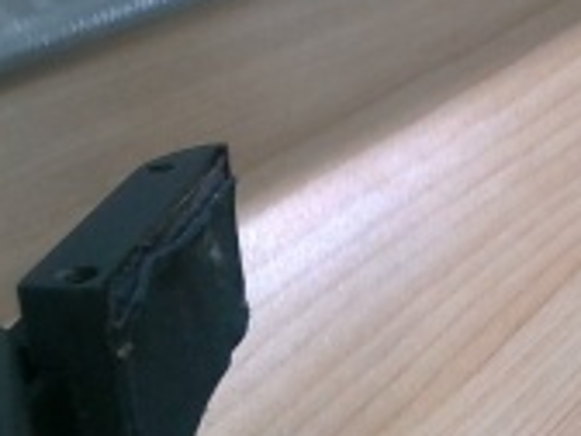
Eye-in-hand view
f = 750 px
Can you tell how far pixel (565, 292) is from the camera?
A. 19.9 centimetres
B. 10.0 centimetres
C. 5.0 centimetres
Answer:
A
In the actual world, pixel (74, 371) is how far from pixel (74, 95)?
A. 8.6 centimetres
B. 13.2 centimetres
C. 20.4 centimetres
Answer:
B
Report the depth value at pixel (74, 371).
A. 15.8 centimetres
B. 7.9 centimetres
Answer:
B
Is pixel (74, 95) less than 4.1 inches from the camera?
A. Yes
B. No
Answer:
B
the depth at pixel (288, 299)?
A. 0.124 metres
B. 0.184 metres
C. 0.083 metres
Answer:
B
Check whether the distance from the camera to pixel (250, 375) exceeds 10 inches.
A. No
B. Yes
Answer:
A
